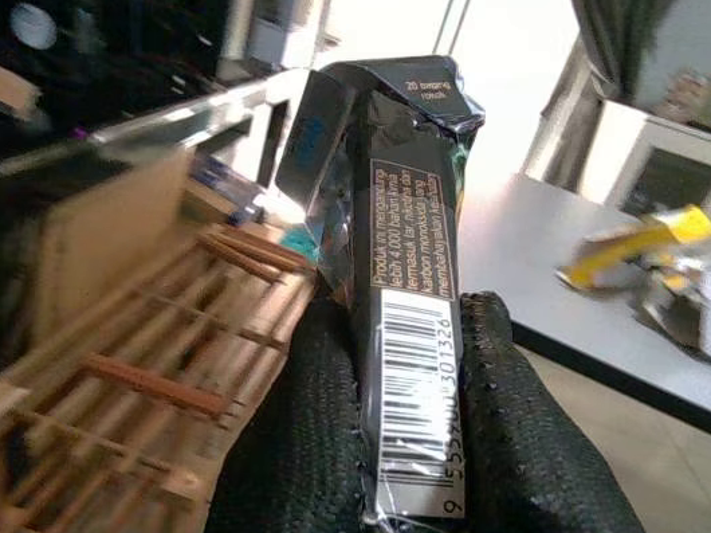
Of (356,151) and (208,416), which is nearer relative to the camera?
(356,151)

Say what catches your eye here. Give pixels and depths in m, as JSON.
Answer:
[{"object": "dark wrapper", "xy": [403, 254], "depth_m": 0.081}]

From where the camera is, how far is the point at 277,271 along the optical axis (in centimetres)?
89.8

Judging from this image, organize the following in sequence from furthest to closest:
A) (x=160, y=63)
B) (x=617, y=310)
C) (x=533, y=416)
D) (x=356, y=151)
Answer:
(x=160, y=63)
(x=617, y=310)
(x=356, y=151)
(x=533, y=416)

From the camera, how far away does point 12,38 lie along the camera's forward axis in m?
0.681

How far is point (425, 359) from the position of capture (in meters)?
0.071

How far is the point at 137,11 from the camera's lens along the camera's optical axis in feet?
2.892

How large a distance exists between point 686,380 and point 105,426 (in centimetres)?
53.7

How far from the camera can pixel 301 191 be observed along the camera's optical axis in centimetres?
11.7

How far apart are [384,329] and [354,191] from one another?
0.027 metres

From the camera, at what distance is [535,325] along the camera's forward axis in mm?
454

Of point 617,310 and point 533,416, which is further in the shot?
point 617,310

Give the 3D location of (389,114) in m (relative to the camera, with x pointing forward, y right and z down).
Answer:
(0.096, 0.006, -0.027)

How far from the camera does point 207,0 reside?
0.900 meters

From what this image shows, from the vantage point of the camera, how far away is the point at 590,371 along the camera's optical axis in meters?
0.439

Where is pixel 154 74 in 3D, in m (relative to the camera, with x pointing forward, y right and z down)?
(0.868, -0.318, -0.304)

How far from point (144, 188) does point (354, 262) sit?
838mm
